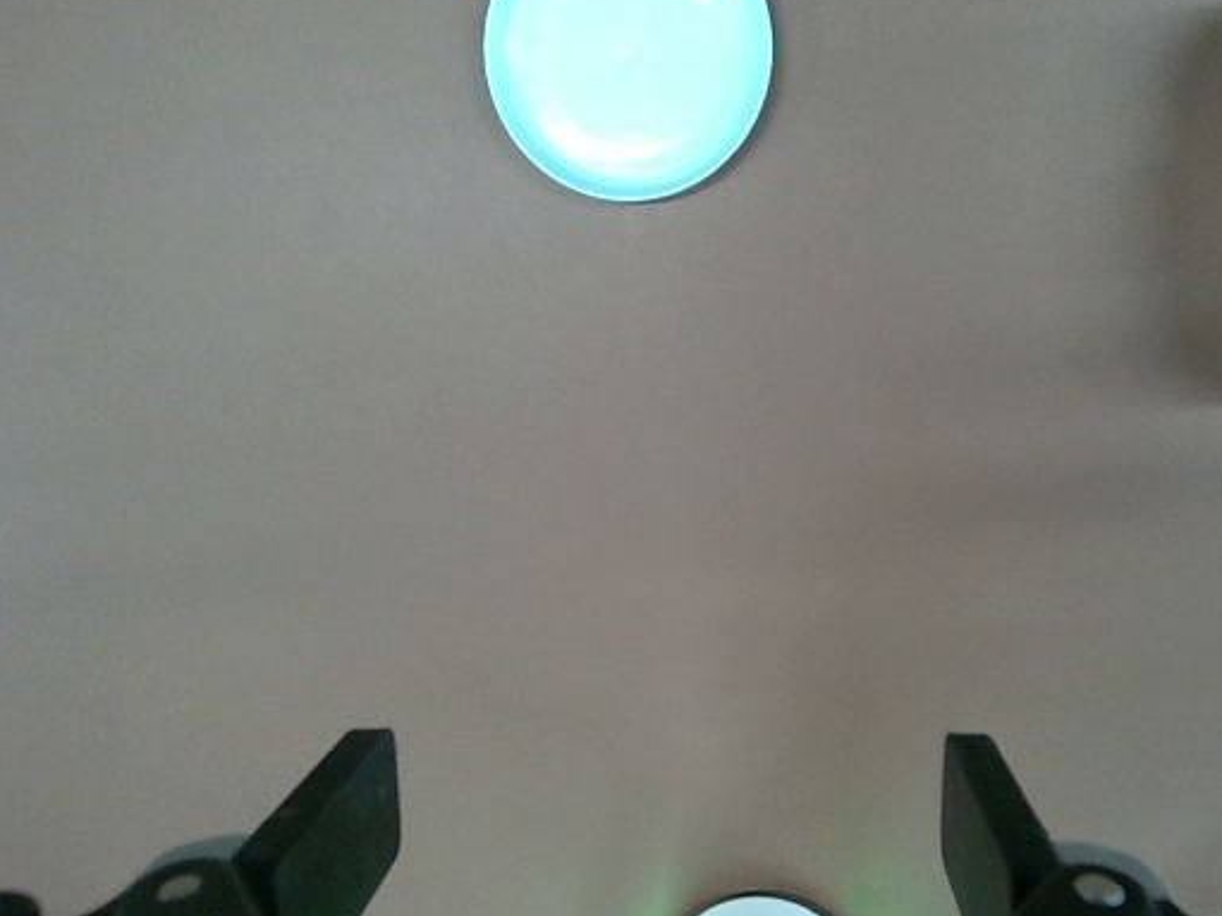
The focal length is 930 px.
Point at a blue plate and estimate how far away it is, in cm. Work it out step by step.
Location: (627, 17)
Edge pixels: (484, 47), (771, 47)
Apparent size = 771 - 484 = 287 px
True size ≈ 18.4 cm
Distance from the camera = focal length × true size / apparent size = 930 × 18.4 / 287 = 59.6 cm
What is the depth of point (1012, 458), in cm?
64.6
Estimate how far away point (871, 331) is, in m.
0.63
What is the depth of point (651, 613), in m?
0.69
